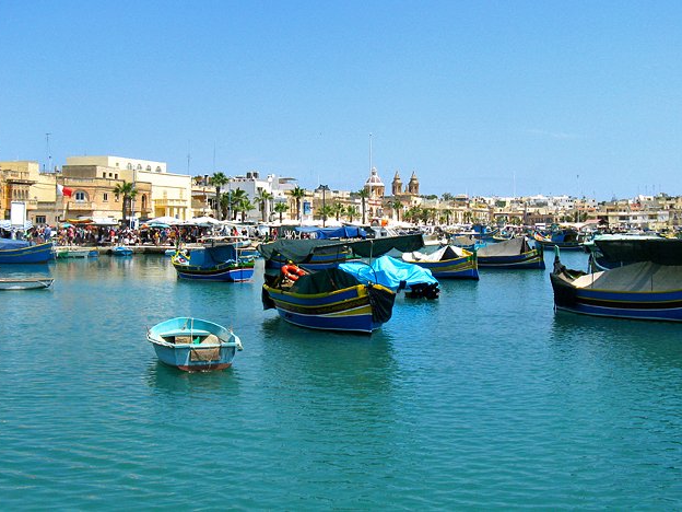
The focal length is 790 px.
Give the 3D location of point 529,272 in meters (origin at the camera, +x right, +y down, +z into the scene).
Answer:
(16.16, 1.46, 67.92)

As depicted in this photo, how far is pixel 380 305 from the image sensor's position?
30.3 metres

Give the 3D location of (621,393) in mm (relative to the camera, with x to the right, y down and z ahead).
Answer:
(7845, 3840, 22205)

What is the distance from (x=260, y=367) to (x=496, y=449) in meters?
10.2

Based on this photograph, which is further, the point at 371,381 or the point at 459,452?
the point at 371,381

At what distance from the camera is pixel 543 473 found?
15533 millimetres

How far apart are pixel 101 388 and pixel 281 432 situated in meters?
6.63

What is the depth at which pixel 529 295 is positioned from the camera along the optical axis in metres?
48.9

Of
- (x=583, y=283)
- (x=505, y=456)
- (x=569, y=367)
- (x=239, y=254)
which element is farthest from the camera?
(x=239, y=254)

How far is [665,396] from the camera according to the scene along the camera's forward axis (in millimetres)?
21797

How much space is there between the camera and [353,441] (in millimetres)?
17599

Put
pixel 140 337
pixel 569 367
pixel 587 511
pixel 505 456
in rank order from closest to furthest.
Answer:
pixel 587 511
pixel 505 456
pixel 569 367
pixel 140 337

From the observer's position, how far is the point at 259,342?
29.6m

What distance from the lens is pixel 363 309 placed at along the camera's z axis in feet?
98.2

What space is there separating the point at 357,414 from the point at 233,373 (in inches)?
221

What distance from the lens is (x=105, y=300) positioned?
145 feet

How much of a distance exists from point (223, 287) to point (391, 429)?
120 feet

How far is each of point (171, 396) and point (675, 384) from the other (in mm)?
14541

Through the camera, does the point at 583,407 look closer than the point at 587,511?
No

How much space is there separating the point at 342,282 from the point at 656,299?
1408 centimetres

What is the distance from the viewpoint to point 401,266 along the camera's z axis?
47117 millimetres

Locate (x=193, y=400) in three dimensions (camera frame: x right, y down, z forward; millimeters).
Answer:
(-3865, 3808, 20698)
